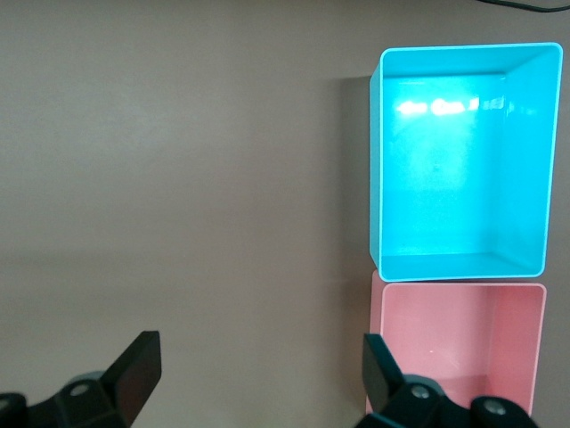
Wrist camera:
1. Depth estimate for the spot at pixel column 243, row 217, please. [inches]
23.0 in
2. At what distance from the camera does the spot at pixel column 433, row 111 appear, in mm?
556 mm
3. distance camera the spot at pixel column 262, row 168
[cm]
57.1 cm
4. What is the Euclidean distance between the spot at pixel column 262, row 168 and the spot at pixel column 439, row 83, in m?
0.316 m
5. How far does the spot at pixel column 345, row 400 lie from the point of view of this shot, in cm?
63.3 cm
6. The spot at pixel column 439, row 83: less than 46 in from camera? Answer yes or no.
yes
